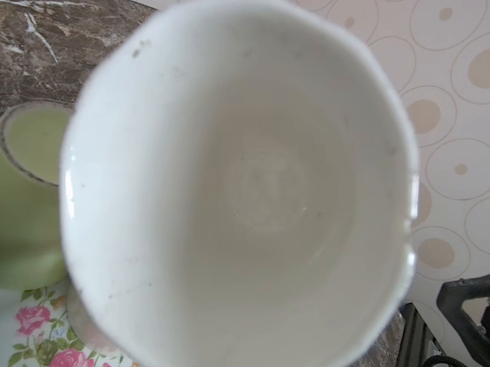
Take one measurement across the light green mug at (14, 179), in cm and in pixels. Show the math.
True size ≈ 11.3 cm
Edges: (10, 289), (17, 105)
Size in the image = sqrt((17 - 10)^2 + (289 - 105)^2) = 184 px
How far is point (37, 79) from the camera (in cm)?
29.6
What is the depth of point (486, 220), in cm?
50.2
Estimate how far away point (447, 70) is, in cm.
49.4
